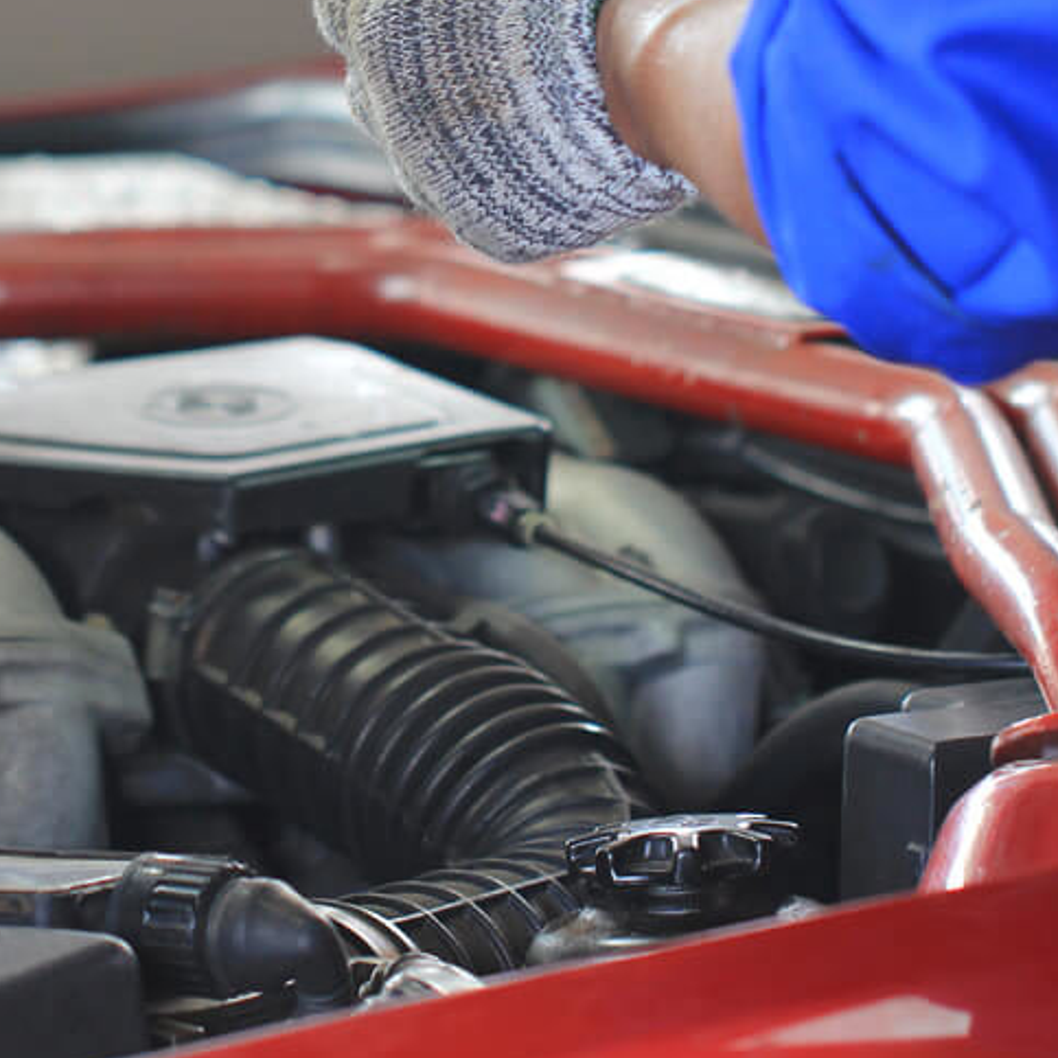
Q: Any idea how wide the black cable at (783, 629) is?
A: 0.3 inches.
Q: Tell me the distance between the black corrugated air intake hose at (401, 754) and the black plastic cover at (211, 432).
a: 1.5 inches
b: 6.7 inches
c: 3.2 inches
A: b
Q: Grasp planning: width of the black corrugated air intake hose at (401, 754)?
a: 1.8 inches
b: 2.7 inches
c: 5.8 inches
d: 3.9 inches
A: d
Q: Is the gray knit glove or the black cable at (783, 629) the nearer one?
a: the gray knit glove
b: the black cable
A: a
